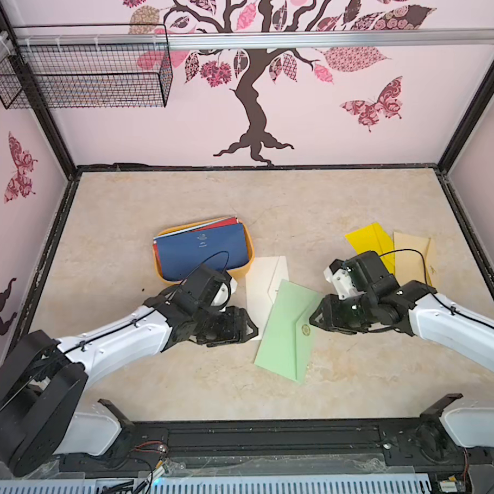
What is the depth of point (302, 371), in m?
0.850
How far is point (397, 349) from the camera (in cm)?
87.7
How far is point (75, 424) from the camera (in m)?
0.518
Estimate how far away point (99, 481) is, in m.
0.729
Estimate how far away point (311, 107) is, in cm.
113.1
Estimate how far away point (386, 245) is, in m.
1.054
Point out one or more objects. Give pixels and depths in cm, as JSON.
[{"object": "black wire basket", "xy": [23, 80], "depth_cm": 100.0}, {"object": "black base rail", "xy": [388, 448], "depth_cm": 74.4}]
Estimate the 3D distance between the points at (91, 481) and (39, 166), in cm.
76.7
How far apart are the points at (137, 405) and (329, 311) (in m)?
0.440
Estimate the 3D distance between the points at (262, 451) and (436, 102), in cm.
98.8
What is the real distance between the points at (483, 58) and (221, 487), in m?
1.152
